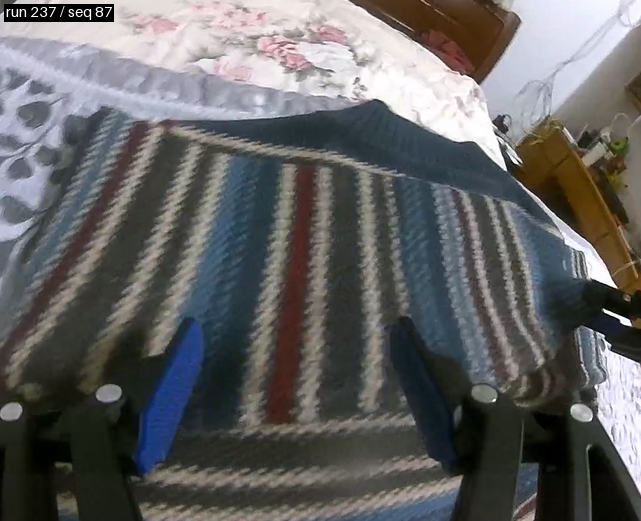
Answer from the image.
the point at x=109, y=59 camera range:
21.5 cm
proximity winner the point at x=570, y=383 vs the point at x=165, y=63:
the point at x=570, y=383
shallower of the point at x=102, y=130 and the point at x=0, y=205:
the point at x=0, y=205
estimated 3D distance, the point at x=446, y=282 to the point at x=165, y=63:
60.1 cm
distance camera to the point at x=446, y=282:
19.6 cm
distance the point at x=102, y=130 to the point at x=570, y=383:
35.3 cm
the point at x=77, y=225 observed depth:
13.5 cm
